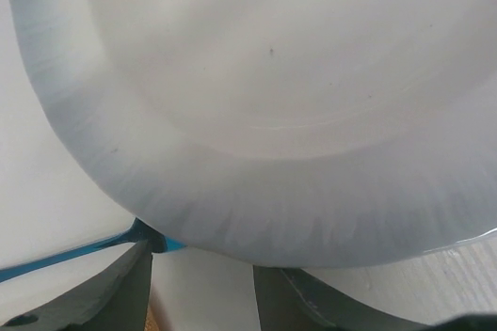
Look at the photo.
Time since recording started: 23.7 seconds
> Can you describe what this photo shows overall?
A smooth, pale grey-white round dish, like a bowl or plate, fills most of the view. Dark gripper fingers reach in from the bottom edge, with pale surfaces and a thin blue strip behind them. A bit of something orange-brown also shows near the bottom.
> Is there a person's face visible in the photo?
No, there is no face in view.
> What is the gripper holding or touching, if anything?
The fingers are apart and right by the rim of a pale round dish, but it isn't clear whether they are touching it.
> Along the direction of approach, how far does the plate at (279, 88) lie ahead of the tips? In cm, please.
About 3.9 centimetres, forward only.
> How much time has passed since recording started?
23.7 seconds have passed since recording started.
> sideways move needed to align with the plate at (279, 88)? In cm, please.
Just about 2.9 centimetres to the right.
